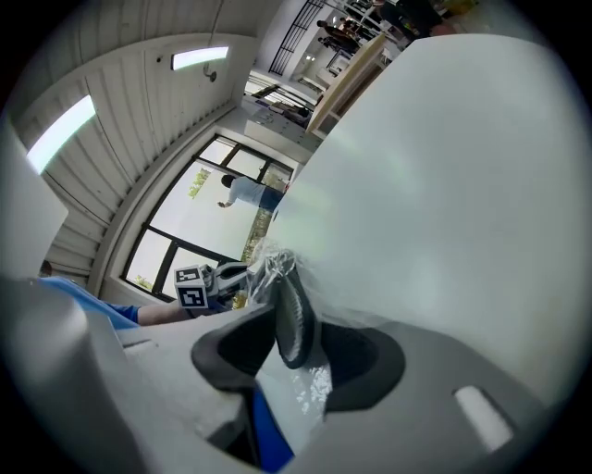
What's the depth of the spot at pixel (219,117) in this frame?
254.2 centimeters.
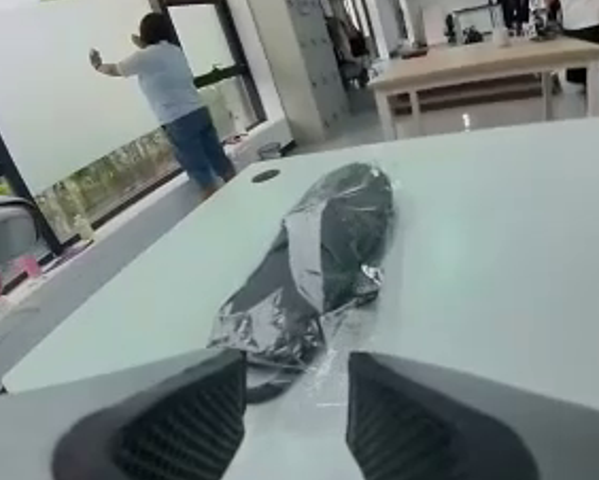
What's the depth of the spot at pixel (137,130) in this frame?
230.0 centimeters.
